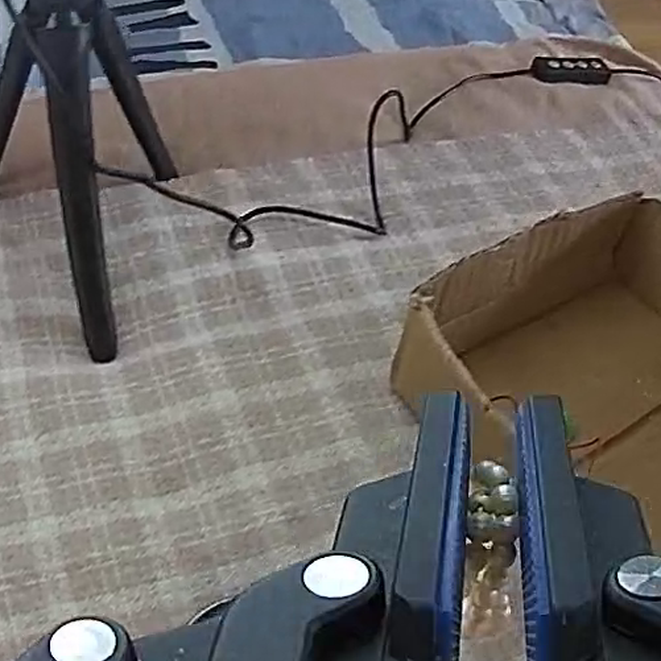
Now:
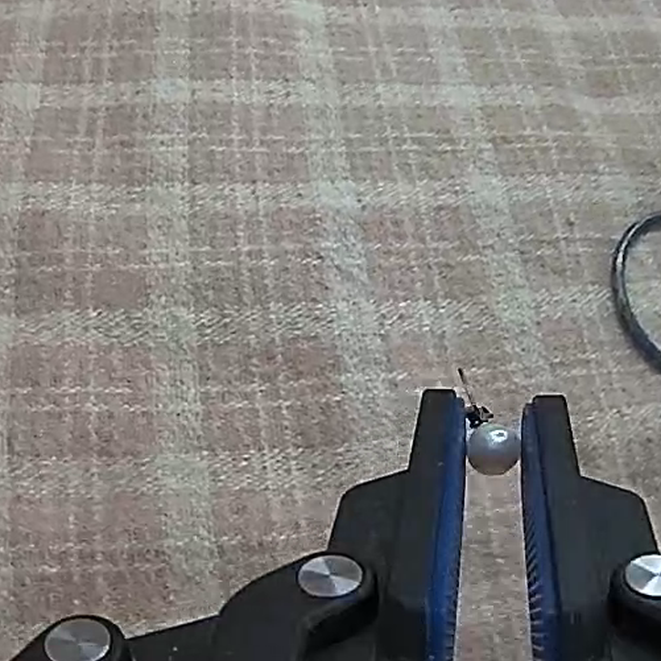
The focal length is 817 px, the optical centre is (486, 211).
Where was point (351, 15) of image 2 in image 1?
out of view
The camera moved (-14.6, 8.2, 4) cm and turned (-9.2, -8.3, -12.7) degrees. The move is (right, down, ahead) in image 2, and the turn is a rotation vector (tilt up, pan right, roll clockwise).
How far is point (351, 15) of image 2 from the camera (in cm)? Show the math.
Match in image 1: out of view, so can't triangulate
Depth ≈ 28.0 cm
